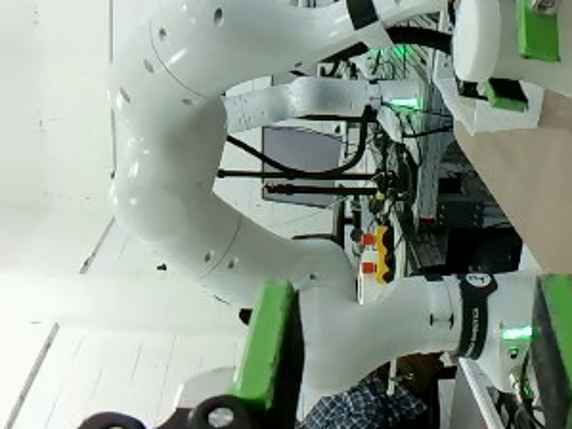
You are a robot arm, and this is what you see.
### For the point at (150, 112) and the point at (62, 213), which is farther from the camera?
The point at (62, 213).

### Tell which is farther away: the point at (186, 129) or the point at (178, 332).
The point at (178, 332).

### From the camera's point of view, is the point at (125, 315) or the point at (427, 144) farther away?
The point at (125, 315).

### How far is the point at (410, 75) from where the picture was taken?
Approx. 6.9 feet.

### Based on this photo, what's the distance between the point at (410, 75) and the point at (178, 332)?
Approx. 7.8 feet.

